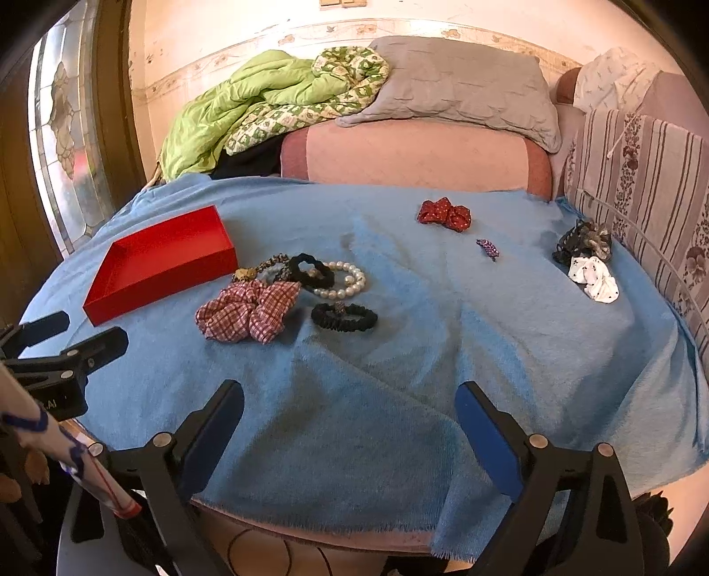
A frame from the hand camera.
Q: So how far away from us is the point at <449, 163> in this picture? Reply in plain English.
A: Close to 24.4 inches.
Q: Who's farther from the camera here, the point at <358, 203> or the point at <382, 332>? Reply in plain English.
A: Looks like the point at <358, 203>.
Q: What depth does the camera see the point at <310, 526> at? Reply in plain English.
A: Its depth is about 5.1 inches.
